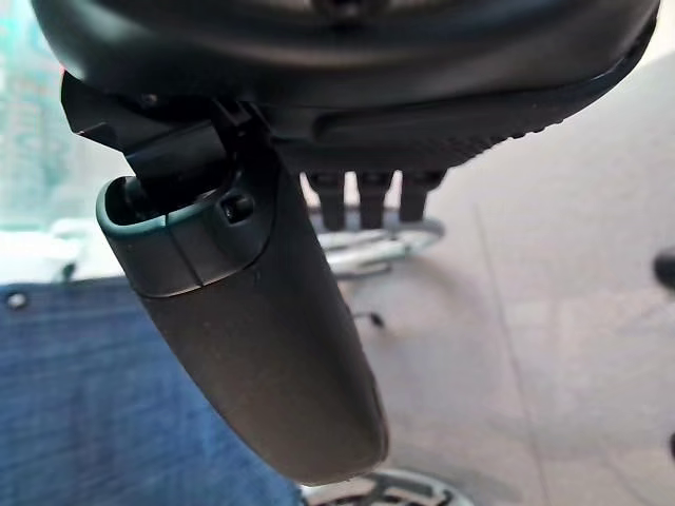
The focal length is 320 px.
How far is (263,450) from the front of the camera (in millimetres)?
80

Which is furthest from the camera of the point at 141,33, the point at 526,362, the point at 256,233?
the point at 526,362

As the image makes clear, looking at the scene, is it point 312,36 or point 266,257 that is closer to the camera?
point 312,36

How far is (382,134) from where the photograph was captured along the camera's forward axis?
0.059 metres

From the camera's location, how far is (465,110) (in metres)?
0.054

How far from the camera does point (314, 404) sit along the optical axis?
77mm

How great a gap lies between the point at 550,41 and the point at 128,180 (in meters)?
0.074

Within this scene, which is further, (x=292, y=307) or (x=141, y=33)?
(x=292, y=307)

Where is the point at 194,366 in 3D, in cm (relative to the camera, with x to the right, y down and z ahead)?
(-3.1, 2.2, 6.9)

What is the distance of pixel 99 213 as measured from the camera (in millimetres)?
59

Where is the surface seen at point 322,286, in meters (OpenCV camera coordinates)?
(-0.003, 0.005, 0.073)

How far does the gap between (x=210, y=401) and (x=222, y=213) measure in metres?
0.044

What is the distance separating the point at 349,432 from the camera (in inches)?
3.24

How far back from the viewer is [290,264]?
0.066m

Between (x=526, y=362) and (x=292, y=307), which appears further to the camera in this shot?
(x=526, y=362)

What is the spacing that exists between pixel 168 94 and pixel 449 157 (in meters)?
0.056

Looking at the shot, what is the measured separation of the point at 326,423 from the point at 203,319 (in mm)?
41

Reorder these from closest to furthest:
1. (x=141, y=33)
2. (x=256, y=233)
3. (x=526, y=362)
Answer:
(x=141, y=33) → (x=256, y=233) → (x=526, y=362)

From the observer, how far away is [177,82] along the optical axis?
1.82 inches

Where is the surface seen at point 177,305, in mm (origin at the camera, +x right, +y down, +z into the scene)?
(-31, 8, 63)

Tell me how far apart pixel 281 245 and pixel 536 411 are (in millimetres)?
704

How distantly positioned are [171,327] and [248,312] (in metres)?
0.016

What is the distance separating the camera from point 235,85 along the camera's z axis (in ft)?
0.155
